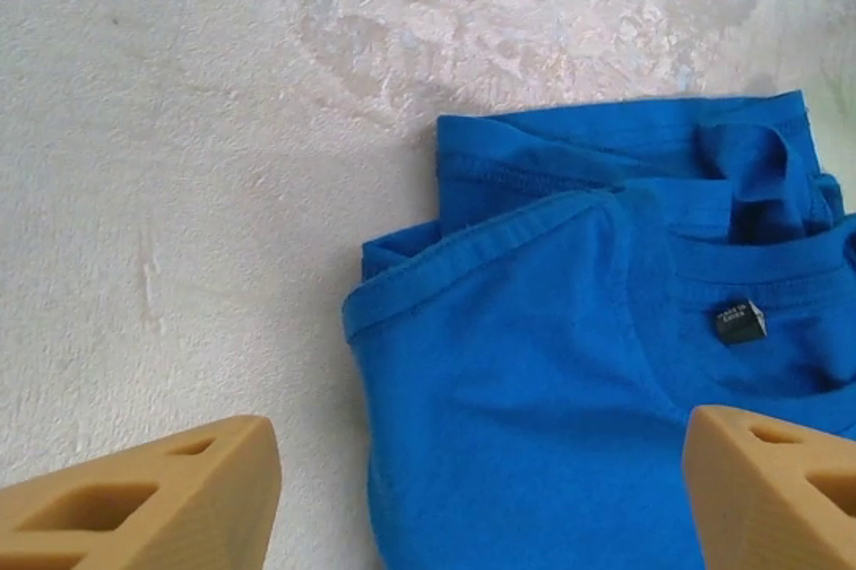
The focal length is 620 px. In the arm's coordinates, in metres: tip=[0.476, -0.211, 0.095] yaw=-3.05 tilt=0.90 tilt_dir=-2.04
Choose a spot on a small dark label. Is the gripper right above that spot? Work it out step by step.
Small dark label: pixel (741, 322)
Where the gripper would land: (310, 414)
Gap right in the image ≈ 0.150 m
Gap up in the image ≈ 0.030 m
Image right, in the arm's axes = (cos(yaw), sin(yaw)) = (cos(-3.05), sin(-3.05)) = (-0.996, -0.091)
Image up, in the arm's axes = (-sin(yaw), cos(yaw)) = (0.091, -0.996)
Move = gap right × image right + gap up × image up = 0.150 × (-0.996, -0.091) + 0.030 × (0.091, -0.996) = (-0.147, -0.044) m
New position = tip + move = (0.476, -0.211) + (-0.147, -0.044) = (0.329, -0.255) m
Length of the move = √((-0.147)² + (-0.044)²) = 0.153 m
Lined up (within 0.02 m)? 0.153 ≥ 0.02, so no
